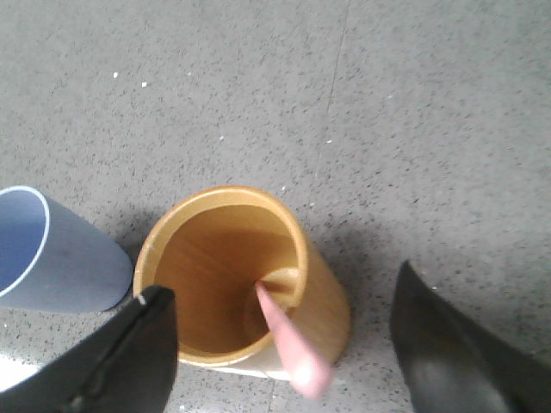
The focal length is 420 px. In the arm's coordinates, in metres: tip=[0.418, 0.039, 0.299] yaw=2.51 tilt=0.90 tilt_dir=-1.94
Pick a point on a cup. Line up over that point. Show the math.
Cup: at (62, 266)
Where the gripper would land: (304, 328)
Offset right in the picture ≈ -0.175 m
Offset up in the picture ≈ 0.064 m
Picture right, in the arm's axes = (cos(yaw), sin(yaw)) = (cos(2.51), sin(2.51)) = (-0.807, 0.590)
Picture up, in the arm's axes = (-sin(yaw), cos(yaw)) = (-0.590, -0.807)
Move = offset right × picture right + offset up × picture up = -0.175 × (-0.807, 0.590) + 0.064 × (-0.590, -0.807) = (0.103, -0.155) m
Goal = tip + move = (0.418, 0.039) + (0.103, -0.155) = (0.521, -0.116) m
Length of the move = √(0.103² + (-0.155)²) = 0.186 m
Lined up already (within 0.02 m)? 0.186 ≥ 0.02, so no
